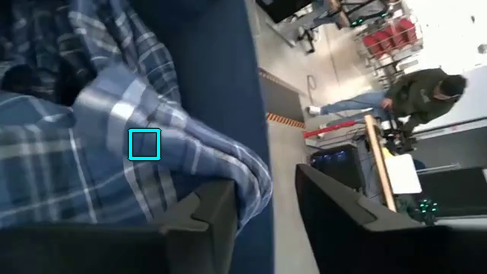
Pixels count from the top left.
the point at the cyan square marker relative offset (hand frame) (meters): 0.046 to the left; 0.021 up; 0.012 back
